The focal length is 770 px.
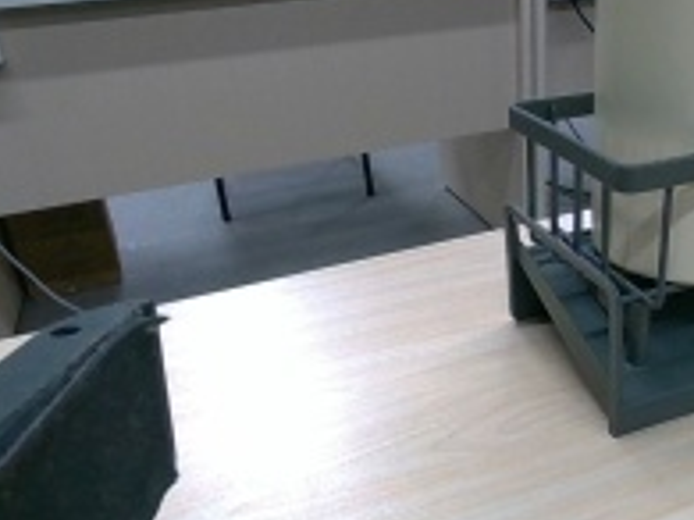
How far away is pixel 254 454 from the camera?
0.293 meters

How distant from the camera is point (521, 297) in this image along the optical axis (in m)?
0.349

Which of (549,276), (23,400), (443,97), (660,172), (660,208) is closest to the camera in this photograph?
(23,400)

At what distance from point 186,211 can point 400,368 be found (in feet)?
6.681

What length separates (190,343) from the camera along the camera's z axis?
37.2 centimetres

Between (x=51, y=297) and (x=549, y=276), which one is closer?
(x=549, y=276)

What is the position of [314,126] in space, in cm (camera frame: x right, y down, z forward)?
(-5.7, -26.4, 155.3)

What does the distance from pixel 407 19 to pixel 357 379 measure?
1.289m

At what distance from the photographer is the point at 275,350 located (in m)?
0.357

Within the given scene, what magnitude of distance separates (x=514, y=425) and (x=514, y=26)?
142.4cm

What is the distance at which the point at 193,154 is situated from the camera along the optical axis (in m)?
1.524

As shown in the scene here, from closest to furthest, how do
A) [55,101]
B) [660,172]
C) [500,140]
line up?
1. [660,172]
2. [55,101]
3. [500,140]

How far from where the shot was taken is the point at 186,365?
35.5 centimetres

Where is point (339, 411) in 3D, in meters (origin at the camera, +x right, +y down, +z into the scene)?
(-0.002, 0.060, 0.310)

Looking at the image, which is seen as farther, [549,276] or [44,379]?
[549,276]

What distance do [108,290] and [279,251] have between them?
0.409 metres

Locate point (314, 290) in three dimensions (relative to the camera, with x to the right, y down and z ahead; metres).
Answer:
(-0.015, 0.016, 0.410)

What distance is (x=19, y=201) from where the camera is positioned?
148.9cm

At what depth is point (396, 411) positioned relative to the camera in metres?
0.305

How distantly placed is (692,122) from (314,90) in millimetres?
1320

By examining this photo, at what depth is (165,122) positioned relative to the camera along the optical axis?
4.866 feet

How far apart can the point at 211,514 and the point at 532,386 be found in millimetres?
132

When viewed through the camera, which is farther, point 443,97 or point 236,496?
point 443,97
